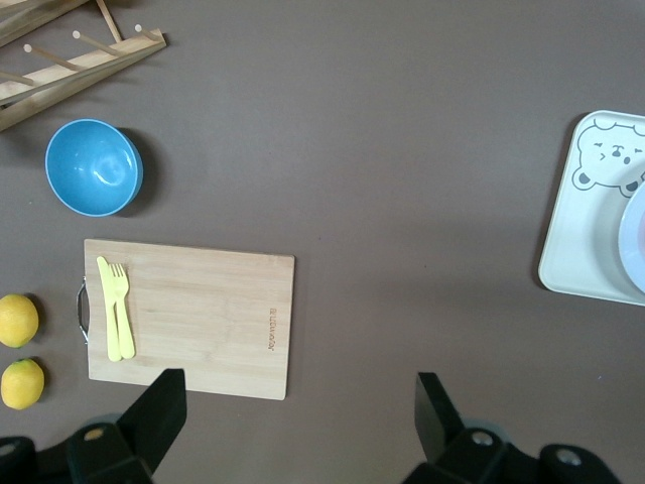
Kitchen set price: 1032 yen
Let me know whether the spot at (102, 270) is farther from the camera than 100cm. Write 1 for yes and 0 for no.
0
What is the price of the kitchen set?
The kitchen set costs 1032 yen.
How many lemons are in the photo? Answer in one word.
Two
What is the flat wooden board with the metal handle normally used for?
It is normally used as a surface for cutting and preparing food.
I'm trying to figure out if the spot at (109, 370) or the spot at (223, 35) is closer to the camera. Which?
The spot at (223, 35) is the nearer one.
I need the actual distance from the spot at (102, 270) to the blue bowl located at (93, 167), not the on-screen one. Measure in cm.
Straight line: 15.7cm.
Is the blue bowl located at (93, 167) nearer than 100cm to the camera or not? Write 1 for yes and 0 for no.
1
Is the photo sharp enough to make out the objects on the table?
Yes, the objects on the table are clear and easy to make out.
